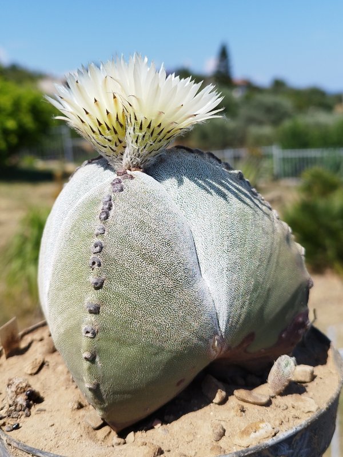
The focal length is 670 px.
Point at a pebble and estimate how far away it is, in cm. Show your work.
Location: (254, 434)
Endpoints: (232, 441), (276, 428)
Apparent size = sqrt((276 - 232)**2 + (441 - 428)**2) = 46 px
Actual size ~ 1.7 cm
Distance = focal length * actual size / apparent size = 670 * 1.7 / 46 = 24.8 cm
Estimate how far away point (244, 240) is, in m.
0.268
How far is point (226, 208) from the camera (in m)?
0.269
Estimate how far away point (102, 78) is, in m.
0.265
